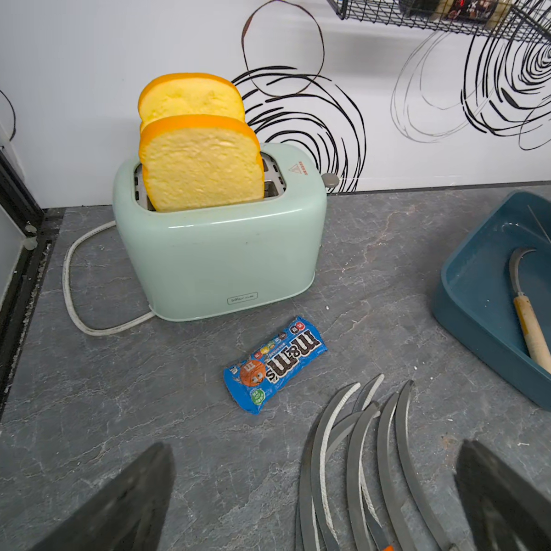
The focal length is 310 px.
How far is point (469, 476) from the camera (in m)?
0.087
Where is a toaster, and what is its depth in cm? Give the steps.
Pixel: (226, 259)
Endpoints: (123, 244), (324, 220)
Size in pixels = √((324 − 123)² + (244 − 220)²) = 202 px
Real size ≈ 20.6 cm
Distance = focal length × real size / size in pixels = 310 × 20.6 / 202 = 31.6 cm
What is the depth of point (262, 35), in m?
0.429
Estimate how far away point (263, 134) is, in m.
0.530
